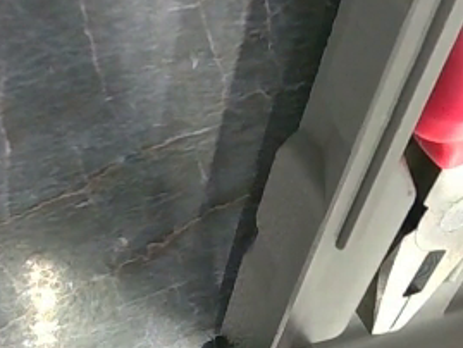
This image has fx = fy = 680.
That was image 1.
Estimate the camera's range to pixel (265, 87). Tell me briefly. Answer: The camera is 4.5 in from pixel (265, 87).
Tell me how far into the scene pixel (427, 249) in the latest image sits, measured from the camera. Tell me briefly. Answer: I'd say 5.1 in.
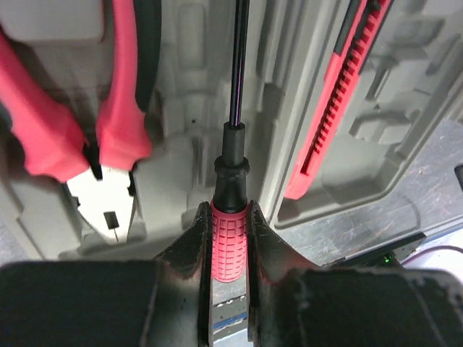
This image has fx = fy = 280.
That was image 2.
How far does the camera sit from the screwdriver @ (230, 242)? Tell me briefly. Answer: Roughly 5.5 in.
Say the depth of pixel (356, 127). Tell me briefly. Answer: It's roughly 7.0 in from the lens.
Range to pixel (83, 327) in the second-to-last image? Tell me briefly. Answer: Its depth is about 5.2 in.
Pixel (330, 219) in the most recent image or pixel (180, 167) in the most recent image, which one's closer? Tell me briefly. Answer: That's pixel (180, 167) in the most recent image.
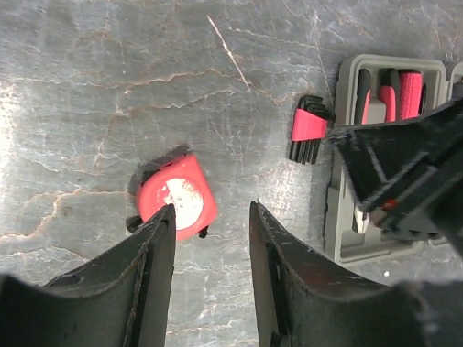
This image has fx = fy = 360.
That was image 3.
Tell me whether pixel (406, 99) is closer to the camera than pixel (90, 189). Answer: no
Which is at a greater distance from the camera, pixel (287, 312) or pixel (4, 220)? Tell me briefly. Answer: Pixel (4, 220) lies farther out.
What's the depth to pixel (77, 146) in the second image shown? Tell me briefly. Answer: Estimated at 4.0 in.
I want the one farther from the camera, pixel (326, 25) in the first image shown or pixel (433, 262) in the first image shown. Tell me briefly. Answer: Pixel (433, 262) in the first image shown is more distant.
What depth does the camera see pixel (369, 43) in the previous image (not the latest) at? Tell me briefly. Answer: The camera is 5.0 in from pixel (369, 43) in the previous image (not the latest).
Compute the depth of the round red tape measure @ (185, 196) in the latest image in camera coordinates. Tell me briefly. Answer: I'd estimate 10.9 in.
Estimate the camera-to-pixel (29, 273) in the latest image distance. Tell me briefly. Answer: It's roughly 10.3 in from the lens.
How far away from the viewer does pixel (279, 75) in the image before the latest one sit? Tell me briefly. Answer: Somewhere near 4.8 in.
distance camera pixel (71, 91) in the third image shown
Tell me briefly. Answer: Roughly 9.8 in.
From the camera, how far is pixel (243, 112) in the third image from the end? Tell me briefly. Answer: The camera is 4.5 in from pixel (243, 112) in the third image from the end.
